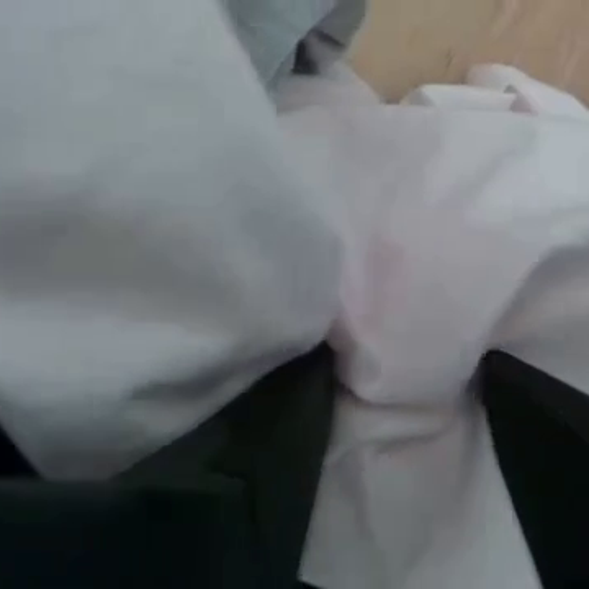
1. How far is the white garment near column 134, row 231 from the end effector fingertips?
About 59 mm.
